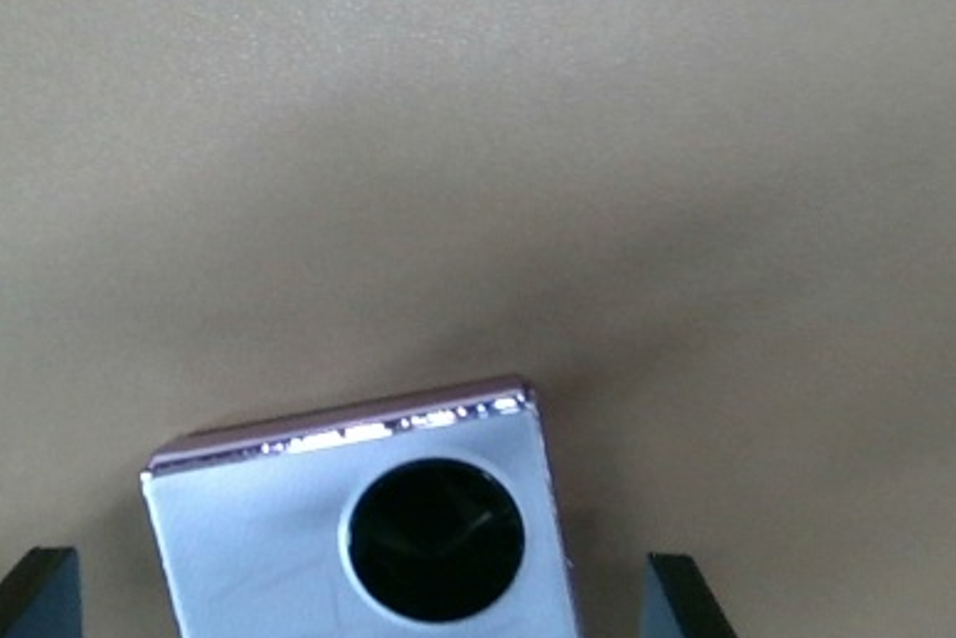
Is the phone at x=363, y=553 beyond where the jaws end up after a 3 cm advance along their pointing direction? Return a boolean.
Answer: False
